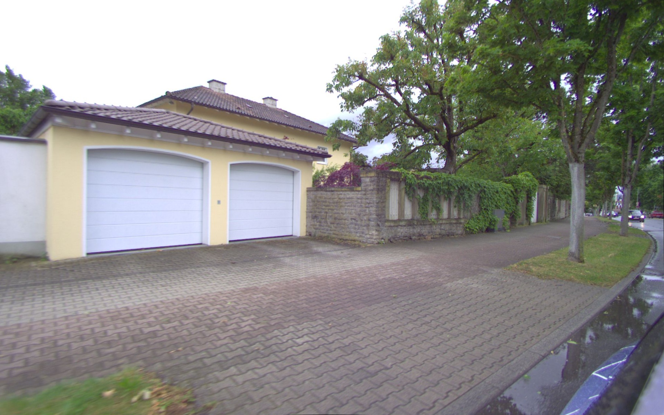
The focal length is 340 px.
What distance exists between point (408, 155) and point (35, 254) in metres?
16.4

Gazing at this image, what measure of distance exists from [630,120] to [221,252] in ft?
65.0

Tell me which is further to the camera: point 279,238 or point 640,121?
point 640,121

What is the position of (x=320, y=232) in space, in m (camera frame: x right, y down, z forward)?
(-0.24, 0.91, 11.34)

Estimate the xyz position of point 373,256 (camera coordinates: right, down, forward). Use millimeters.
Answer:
(1103, 1215, 8210)

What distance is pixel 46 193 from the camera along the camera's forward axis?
22.9 feet

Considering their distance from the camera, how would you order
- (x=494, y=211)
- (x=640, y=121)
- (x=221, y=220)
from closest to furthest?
1. (x=221, y=220)
2. (x=494, y=211)
3. (x=640, y=121)

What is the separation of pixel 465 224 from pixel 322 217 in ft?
20.3

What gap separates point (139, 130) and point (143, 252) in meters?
2.61

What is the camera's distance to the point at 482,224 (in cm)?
1443

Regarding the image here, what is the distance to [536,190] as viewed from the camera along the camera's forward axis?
19.7m

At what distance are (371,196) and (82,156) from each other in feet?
22.9

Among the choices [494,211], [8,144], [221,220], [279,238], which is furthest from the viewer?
[494,211]

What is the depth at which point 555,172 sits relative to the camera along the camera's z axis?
2740 centimetres

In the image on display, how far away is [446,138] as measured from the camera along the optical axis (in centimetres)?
1488

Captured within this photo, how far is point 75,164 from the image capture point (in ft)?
22.2

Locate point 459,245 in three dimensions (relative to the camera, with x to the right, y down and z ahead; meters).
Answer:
(3.97, 1.23, 10.36)

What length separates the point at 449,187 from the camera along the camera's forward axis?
12562 mm

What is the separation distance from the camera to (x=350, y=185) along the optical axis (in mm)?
10467

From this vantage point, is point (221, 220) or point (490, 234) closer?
point (221, 220)

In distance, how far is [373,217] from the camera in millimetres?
9991

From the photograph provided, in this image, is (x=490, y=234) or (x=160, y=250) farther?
(x=490, y=234)

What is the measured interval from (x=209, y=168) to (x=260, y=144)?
1552 millimetres
